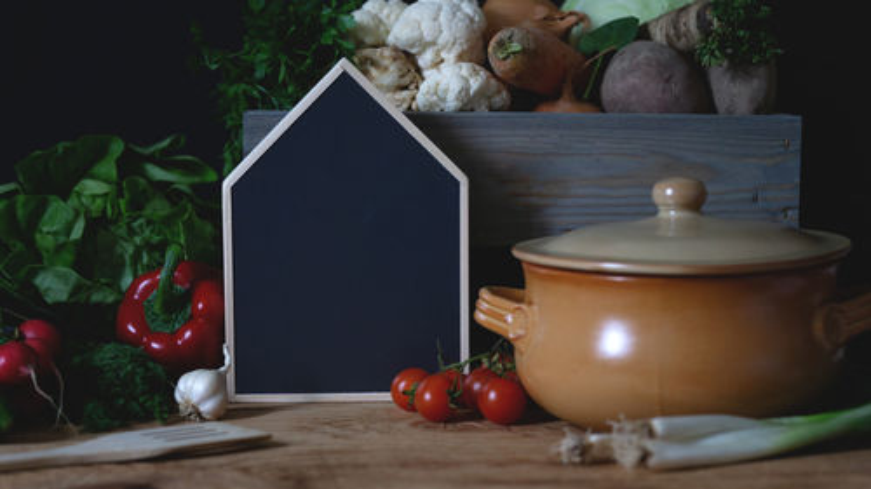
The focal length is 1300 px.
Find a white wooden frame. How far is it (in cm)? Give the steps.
Position in the image: (229, 234)
Edge pixels: (284, 401), (371, 84)
Span in pixels = √((371 - 284)² + (401 - 84)²) = 329 px
Real span ≈ 25.3 cm
Depth = focal length · real span / span in pixels = 1300 · 25.3 / 329 = 100.0 cm
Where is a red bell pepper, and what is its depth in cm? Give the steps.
Position in the image: (175, 315)
Edge pixels: (169, 247), (190, 369)
Span in pixels = √((190 - 169)² + (369 - 247)²) = 124 px
Real span ≈ 10.2 cm
Depth = focal length · real span / span in pixels = 1300 · 10.2 / 124 = 106.9 cm
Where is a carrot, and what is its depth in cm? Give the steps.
Position in the image: (532, 60)
Edge pixels: (488, 47), (580, 65)
Span in pixels = √((580 - 488)² + (65 - 47)²) = 94 px
Real span ≈ 7.7 cm
Depth = focal length · real span / span in pixels = 1300 · 7.7 / 94 = 106.5 cm
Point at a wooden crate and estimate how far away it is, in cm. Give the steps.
Position in the image: (605, 164)
Edge pixels: (244, 148), (798, 169)
Span in pixels = √((798 - 244)² + (169 - 148)²) = 554 px
Real span ≈ 45.0 cm
Depth = focal length · real span / span in pixels = 1300 · 45.0 / 554 = 105.6 cm
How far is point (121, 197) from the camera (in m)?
1.203
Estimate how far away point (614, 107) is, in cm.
107.4
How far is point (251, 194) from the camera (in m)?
1.013
